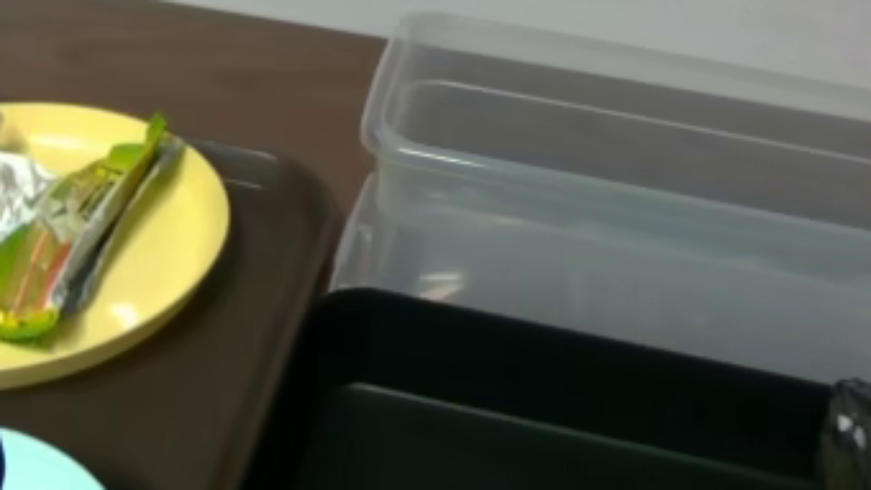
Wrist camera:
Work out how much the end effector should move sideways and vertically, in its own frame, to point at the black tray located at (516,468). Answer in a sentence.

It's 44 millimeters to the right and 156 millimeters down in the gripper's frame.

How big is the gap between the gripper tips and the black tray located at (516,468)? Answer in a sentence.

That's about 224 millimeters.

